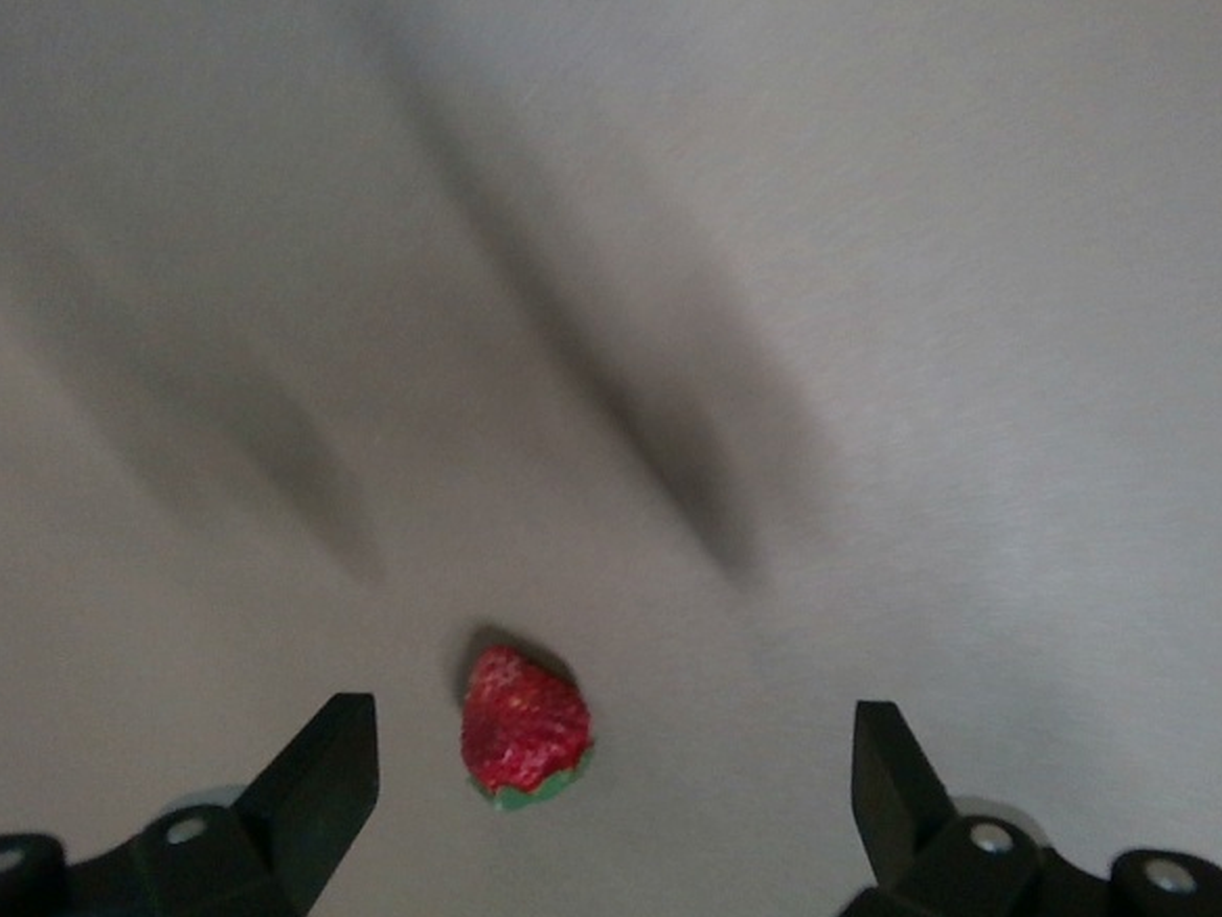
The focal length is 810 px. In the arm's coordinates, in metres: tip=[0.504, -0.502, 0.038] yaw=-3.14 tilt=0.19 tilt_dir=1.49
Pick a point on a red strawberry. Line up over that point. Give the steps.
Red strawberry: at (524, 719)
Going straight down, the gripper lands at: (628, 648)
Error right in the picture: about -0.025 m
Error up in the picture: about -0.012 m
Picture right, in the arm's axes = (cos(yaw), sin(yaw)) = (cos(-3.14), sin(-3.14)) = (-1.000, -0.002)
Picture up, in the arm's axes = (-sin(yaw), cos(yaw)) = (0.002, -1.000)
Move = error right * picture right + error up * picture up = -0.025 * (-1.000, -0.002) + (-0.012) * (0.002, -1.000) = (0.025, 0.012) m
Goal = tip + move = (0.504, -0.502) + (0.025, 0.012) = (0.529, -0.490) m
Distance to move = sqrt(0.025^2 + 0.012^2) = 0.028 m
Lined up already (within 0.02 m)? 0.028 >= 0.02, so no
